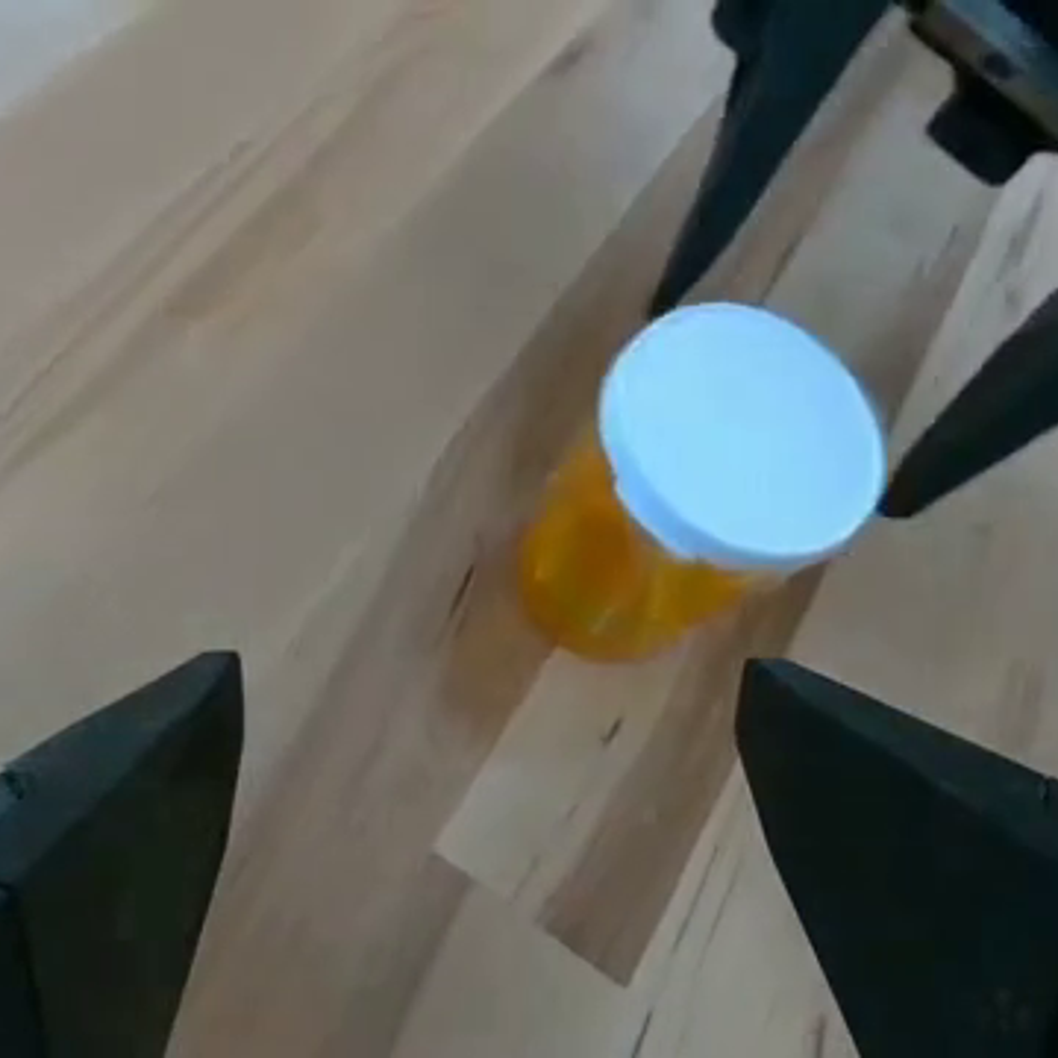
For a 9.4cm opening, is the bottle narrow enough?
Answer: Yes.
